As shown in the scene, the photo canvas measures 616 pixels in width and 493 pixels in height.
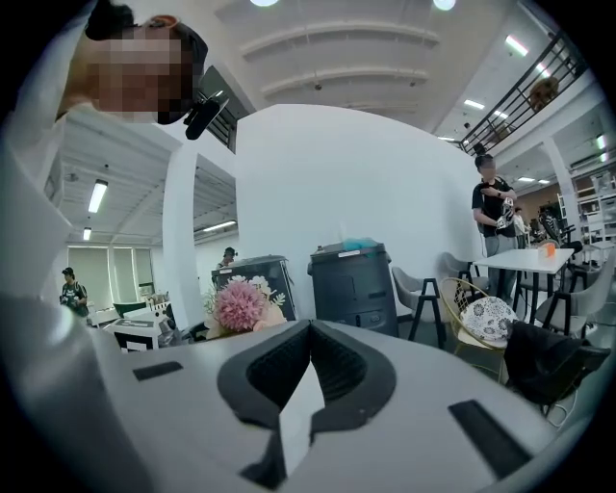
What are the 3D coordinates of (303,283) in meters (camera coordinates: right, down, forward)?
(-0.080, 0.427, 1.702)

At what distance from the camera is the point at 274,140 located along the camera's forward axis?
1832 mm

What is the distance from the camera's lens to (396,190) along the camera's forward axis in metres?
1.554

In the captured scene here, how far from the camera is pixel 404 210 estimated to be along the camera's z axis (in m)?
1.535

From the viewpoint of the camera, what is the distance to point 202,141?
4.205 feet

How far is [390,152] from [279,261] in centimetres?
192.3

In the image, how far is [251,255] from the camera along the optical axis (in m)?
1.837

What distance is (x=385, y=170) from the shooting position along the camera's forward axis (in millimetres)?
1577

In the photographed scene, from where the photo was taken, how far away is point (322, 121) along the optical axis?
172.4 cm

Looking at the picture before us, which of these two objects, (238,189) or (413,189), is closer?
(413,189)

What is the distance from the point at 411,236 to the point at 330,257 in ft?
4.077

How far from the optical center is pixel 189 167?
113.1 centimetres

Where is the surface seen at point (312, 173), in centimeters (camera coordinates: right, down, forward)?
(2.5, -93.1, 171.9)

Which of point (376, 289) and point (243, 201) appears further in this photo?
point (243, 201)

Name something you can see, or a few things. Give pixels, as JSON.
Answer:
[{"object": "patterned cushion", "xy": [486, 318]}, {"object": "flowers", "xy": [240, 304]}, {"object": "person", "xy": [496, 207]}, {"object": "white table", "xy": [525, 254]}]

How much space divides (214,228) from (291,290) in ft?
11.902

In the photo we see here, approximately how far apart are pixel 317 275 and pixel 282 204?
3.756ft
